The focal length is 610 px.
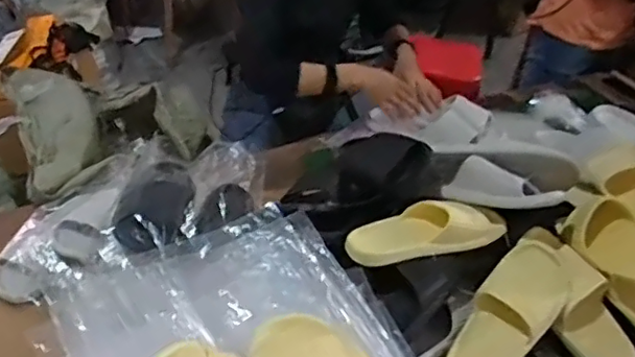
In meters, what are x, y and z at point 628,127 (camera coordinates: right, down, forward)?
(0.617, -0.097, 1.322)

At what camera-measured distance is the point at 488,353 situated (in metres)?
0.956

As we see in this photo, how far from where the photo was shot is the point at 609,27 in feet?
6.518

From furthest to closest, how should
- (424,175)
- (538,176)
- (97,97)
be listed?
(97,97), (538,176), (424,175)

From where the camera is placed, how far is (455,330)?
38.35 inches

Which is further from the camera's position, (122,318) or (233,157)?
(233,157)

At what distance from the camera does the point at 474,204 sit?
1040mm

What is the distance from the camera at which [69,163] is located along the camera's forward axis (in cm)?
119.1

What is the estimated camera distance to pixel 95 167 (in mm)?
1220

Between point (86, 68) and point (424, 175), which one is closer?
point (424, 175)

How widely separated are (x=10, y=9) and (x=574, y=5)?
1.993 meters

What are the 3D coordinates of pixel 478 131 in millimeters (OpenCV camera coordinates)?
(379, -109, 1536)

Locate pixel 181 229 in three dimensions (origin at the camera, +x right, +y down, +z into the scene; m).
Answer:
(-0.208, 0.077, 0.908)

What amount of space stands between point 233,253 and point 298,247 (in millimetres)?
79

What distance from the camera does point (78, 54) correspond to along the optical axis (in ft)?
8.213

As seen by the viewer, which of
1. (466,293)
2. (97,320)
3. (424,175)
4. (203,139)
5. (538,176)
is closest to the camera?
(97,320)

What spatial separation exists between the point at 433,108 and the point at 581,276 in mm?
752

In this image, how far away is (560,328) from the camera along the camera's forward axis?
1025mm

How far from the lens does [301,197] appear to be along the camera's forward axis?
3.322 ft

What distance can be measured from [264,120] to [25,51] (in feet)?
4.126

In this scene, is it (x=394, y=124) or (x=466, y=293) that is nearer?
(x=466, y=293)

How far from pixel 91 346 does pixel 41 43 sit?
212.2 centimetres

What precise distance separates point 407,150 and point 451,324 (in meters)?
0.291
